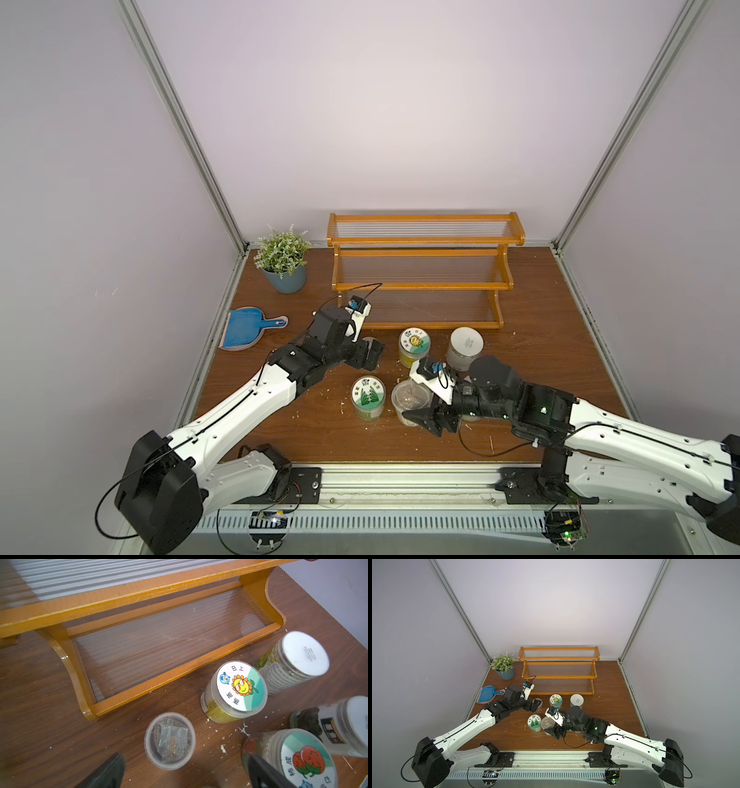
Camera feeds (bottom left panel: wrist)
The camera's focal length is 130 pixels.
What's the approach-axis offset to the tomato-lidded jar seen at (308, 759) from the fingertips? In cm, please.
4.4 cm
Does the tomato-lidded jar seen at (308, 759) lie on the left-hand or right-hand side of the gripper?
right
